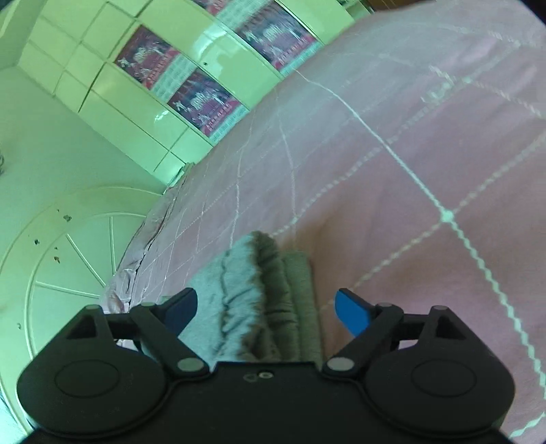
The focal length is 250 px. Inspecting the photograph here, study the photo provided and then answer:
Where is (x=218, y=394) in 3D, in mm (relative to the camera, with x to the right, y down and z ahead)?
(-12, 37, 50)

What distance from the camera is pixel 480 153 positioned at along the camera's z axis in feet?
0.482

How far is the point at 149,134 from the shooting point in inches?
72.58

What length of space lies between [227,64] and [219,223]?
1.589 meters

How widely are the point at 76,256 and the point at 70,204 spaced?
0.384 m

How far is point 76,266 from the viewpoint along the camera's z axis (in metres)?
1.096

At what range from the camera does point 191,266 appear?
1.734 feet

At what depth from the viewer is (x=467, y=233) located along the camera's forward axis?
0.432ft

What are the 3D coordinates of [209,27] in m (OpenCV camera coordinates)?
(-0.428, -1.478, 1.341)

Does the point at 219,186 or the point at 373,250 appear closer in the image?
the point at 373,250

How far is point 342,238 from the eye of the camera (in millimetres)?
230

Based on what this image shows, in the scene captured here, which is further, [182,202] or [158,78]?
[158,78]

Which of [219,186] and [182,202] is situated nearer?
[219,186]

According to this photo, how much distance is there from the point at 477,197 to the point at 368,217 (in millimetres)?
102

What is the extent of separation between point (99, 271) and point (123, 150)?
1.218 metres

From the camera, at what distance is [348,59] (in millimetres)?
554

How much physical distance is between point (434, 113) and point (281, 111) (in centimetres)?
58.3

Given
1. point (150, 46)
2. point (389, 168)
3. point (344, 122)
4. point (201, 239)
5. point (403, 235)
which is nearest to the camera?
point (403, 235)

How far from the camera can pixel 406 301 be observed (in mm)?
146

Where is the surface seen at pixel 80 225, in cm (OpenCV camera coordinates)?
(-115.3, -5.8, 124.6)

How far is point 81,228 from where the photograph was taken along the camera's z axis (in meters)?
1.244

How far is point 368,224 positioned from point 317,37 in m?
1.867

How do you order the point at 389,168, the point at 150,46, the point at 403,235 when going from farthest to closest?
the point at 150,46
the point at 389,168
the point at 403,235
